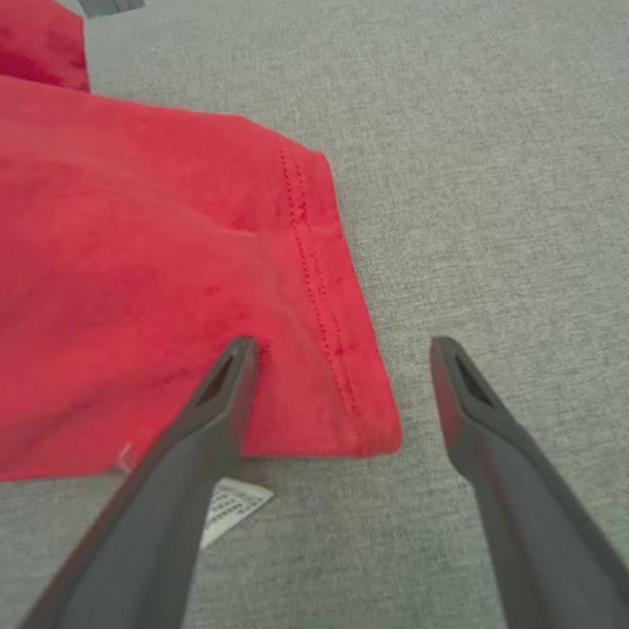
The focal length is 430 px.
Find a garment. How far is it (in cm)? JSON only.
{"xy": [38, 237], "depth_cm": 11.0}
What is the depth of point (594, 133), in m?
0.176
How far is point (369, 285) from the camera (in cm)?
15.0
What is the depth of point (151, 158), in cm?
13.7
